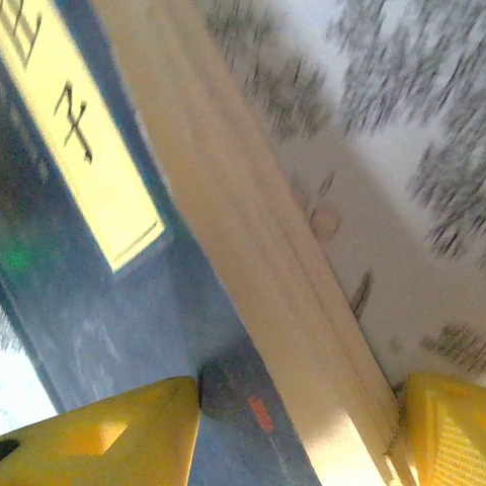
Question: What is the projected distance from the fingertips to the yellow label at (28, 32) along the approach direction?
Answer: 57 millimeters.

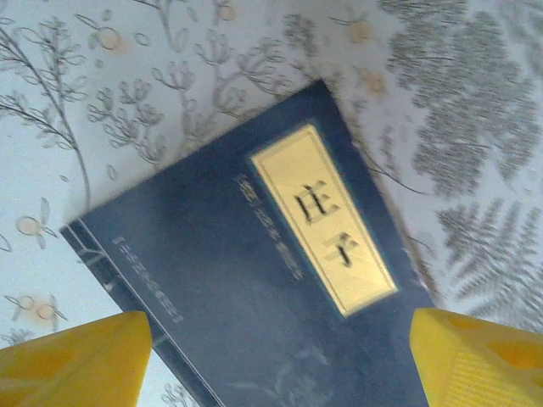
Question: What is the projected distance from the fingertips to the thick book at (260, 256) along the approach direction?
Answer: 59 millimeters.

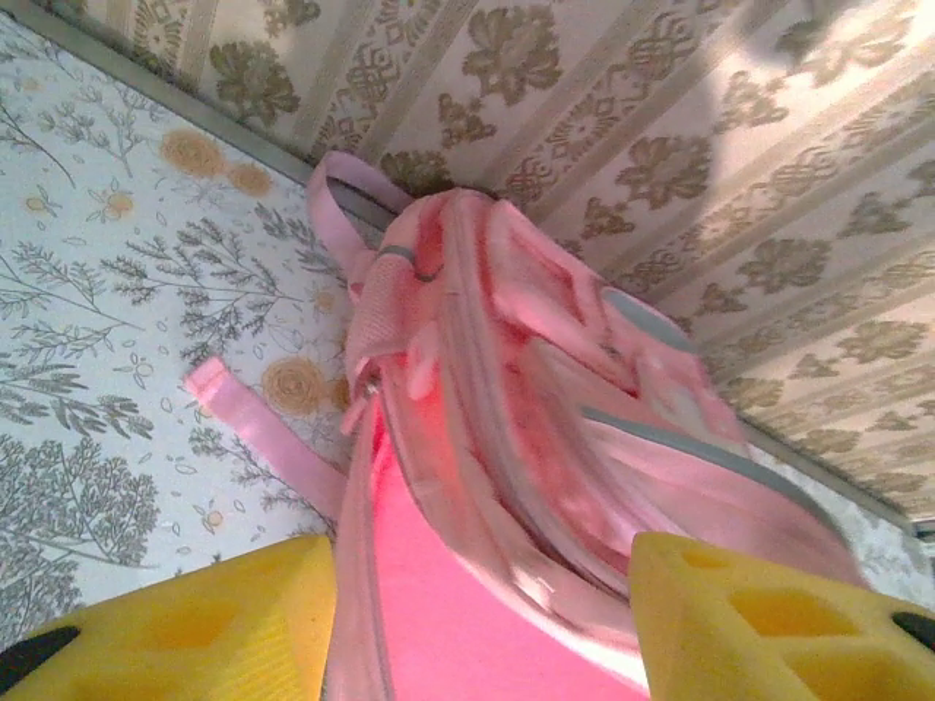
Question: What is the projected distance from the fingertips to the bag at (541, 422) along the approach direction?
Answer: 140 millimeters.

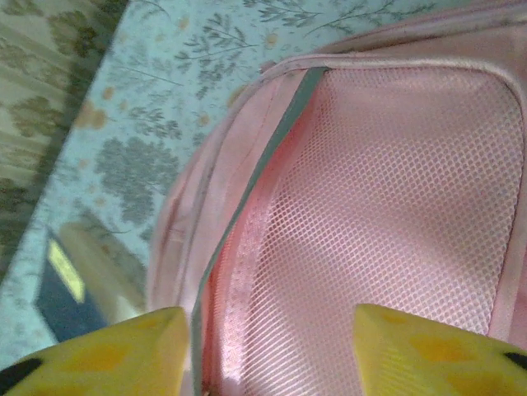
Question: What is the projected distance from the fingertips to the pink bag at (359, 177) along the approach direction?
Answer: 76 millimeters.

